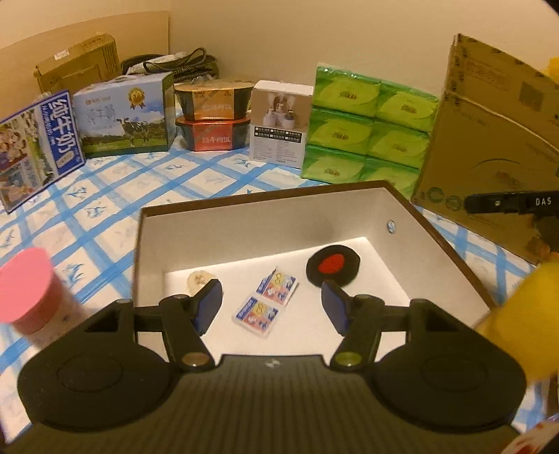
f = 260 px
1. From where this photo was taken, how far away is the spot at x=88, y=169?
56.0 cm, roughly.
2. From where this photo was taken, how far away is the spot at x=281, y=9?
89.9 cm, roughly.
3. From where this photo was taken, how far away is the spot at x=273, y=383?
5.0 cm, roughly.
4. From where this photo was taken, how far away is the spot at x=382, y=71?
85.9 cm, roughly.
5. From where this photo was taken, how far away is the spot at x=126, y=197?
48.0 cm, roughly.
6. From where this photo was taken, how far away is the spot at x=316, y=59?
97.8 cm, roughly.
